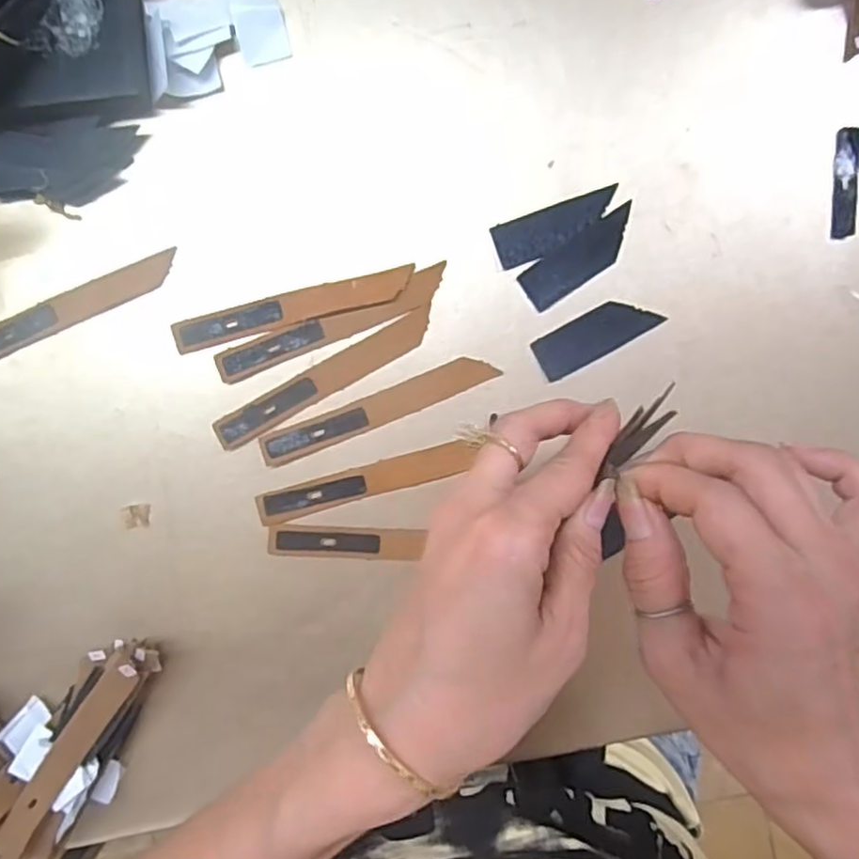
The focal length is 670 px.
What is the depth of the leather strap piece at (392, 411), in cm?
34.8
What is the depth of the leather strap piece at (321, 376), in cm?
34.6
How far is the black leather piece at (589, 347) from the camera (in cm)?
34.3
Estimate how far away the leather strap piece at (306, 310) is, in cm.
34.4
